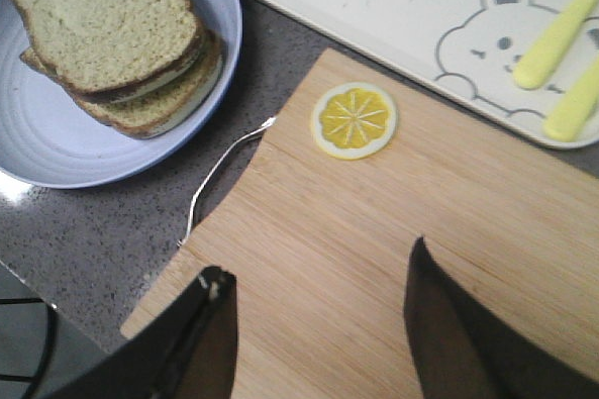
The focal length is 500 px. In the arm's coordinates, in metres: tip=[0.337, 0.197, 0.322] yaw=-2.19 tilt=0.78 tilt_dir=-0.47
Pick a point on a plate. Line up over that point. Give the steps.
Plate: pixel (44, 141)
Going straight down, the gripper lands at: (366, 348)
Gap right in the picture ≈ -0.238 m
Gap up in the picture ≈ 0.155 m
Picture right, in the arm's axes = (cos(yaw), sin(yaw)) = (cos(-2.19), sin(-2.19)) = (-0.580, -0.814)
Picture up, in the arm's axes = (-sin(yaw), cos(yaw)) = (0.814, -0.580)
Move = gap right · picture right + gap up · picture up = -0.238 · (-0.580, -0.814) + 0.155 · (0.814, -0.580) = (0.264, 0.104) m
New position = tip + move = (0.337, 0.197) + (0.264, 0.104) = (0.601, 0.301) m
Length of the move = √(0.264² + 0.104²) = 0.284 m
Already lined up (within 0.02 m)? 0.284 ≥ 0.02, so no
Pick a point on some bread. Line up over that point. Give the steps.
Bread: pixel (114, 28)
Going straight down, the gripper lands at: (366, 348)
Gap right in the picture ≈ -0.156 m
Gap up in the picture ≈ 0.205 m
Picture right, in the arm's axes = (cos(yaw), sin(yaw)) = (cos(-2.19), sin(-2.19)) = (-0.580, -0.814)
Picture up, in the arm's axes = (-sin(yaw), cos(yaw)) = (0.814, -0.580)
Move = gap right · picture right + gap up · picture up = -0.156 · (-0.580, -0.814) + 0.205 · (0.814, -0.580) = (0.257, 0.008) m
New position = tip + move = (0.337, 0.197) + (0.257, 0.008) = (0.594, 0.205) m
Length of the move = √(0.257² + 0.008²) = 0.257 m
Already lined up (within 0.02 m)? 0.257 ≥ 0.02, so no
